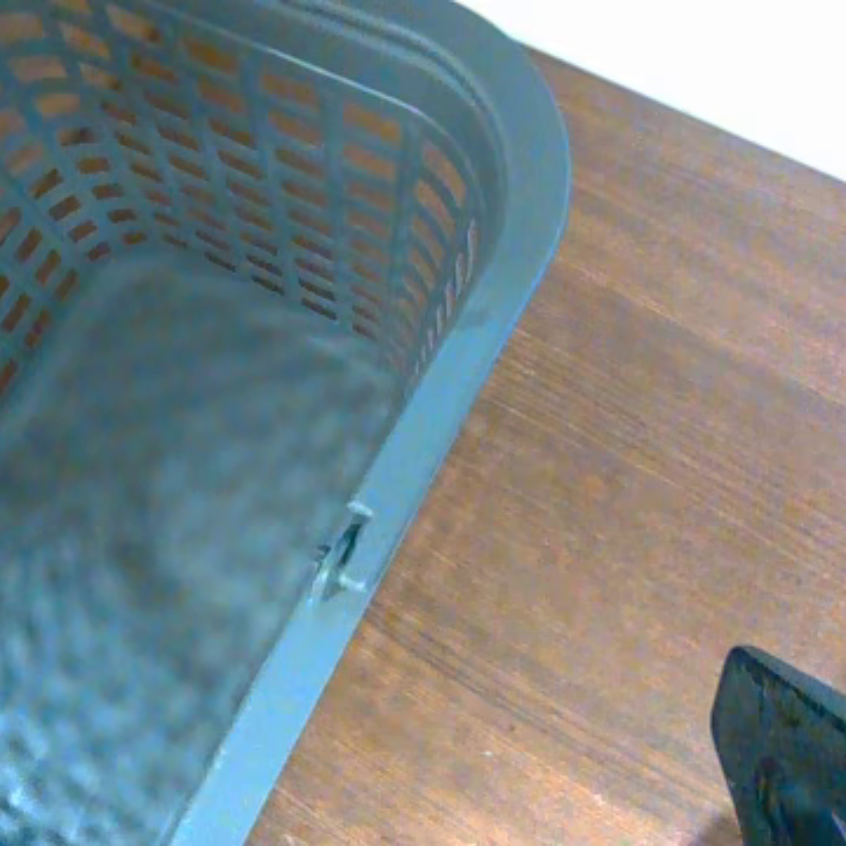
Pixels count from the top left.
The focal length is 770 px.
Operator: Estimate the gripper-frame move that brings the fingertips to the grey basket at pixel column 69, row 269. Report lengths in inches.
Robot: left 7, down 2 and forward 16
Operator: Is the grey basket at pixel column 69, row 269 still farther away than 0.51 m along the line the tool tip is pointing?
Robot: No.
